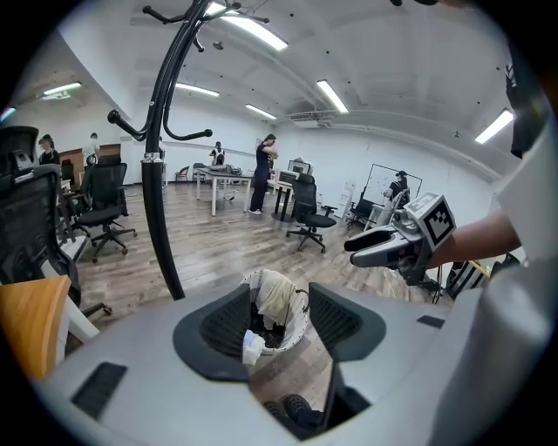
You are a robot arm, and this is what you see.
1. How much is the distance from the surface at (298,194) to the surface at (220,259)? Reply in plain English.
Roughly 4.7 ft in a straight line.
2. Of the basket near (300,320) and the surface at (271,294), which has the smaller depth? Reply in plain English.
The closer one is the basket near (300,320).
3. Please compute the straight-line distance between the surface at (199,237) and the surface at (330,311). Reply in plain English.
Estimated: 6.1 ft.
